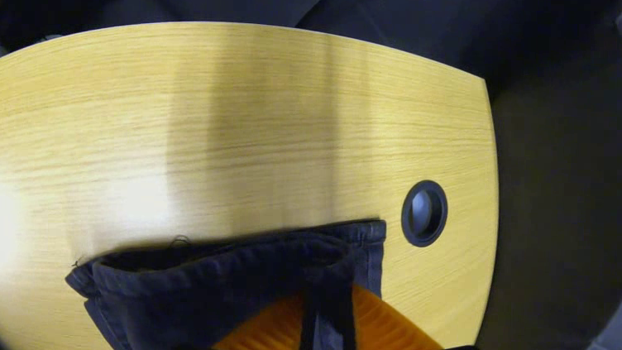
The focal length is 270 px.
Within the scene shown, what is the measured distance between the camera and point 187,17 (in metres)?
0.451

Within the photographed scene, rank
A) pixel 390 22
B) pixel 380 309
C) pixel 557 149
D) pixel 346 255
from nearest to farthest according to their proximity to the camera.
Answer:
1. pixel 380 309
2. pixel 346 255
3. pixel 557 149
4. pixel 390 22

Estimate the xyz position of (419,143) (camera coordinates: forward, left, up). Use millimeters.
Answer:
(202, -88, 30)

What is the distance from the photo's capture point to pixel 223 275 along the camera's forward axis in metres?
0.123

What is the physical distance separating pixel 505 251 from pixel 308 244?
281mm

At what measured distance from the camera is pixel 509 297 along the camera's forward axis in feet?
0.796

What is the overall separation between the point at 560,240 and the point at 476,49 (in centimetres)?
29.3

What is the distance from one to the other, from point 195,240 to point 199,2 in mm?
551

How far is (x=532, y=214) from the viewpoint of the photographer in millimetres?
226

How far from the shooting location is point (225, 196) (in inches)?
5.58

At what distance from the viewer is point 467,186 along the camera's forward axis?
23.0 centimetres

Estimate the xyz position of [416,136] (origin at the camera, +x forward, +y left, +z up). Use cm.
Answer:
(20.0, -8.5, 3.6)

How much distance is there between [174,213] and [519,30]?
15.70 inches

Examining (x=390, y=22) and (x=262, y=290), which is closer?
(x=262, y=290)

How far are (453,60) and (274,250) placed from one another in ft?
1.161

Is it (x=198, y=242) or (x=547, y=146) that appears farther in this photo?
(x=547, y=146)

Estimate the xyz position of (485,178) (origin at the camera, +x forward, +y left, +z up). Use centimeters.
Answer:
(24.6, -19.2, -0.3)

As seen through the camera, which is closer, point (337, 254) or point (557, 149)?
point (337, 254)

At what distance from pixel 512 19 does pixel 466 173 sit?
9.42 inches

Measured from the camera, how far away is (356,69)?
6.94 inches

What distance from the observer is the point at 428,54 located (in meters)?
0.336

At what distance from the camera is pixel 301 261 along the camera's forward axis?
0.138 metres

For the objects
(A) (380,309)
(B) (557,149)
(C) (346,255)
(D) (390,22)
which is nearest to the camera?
(A) (380,309)
